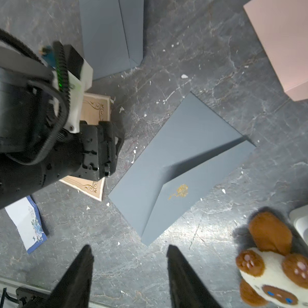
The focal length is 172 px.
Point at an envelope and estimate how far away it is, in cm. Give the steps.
Position in the image: (183, 160)
Endpoints: (134, 230), (223, 119)
Span in pixels = sqrt((223 - 134)**2 + (230 - 119)**2) = 142 px
Actual span ~ 22.1 cm
Depth = focal length * actual span / span in pixels = 172 * 22.1 / 142 = 26.8 cm
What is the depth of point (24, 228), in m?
0.461
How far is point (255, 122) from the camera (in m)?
0.216
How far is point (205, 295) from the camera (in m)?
0.061
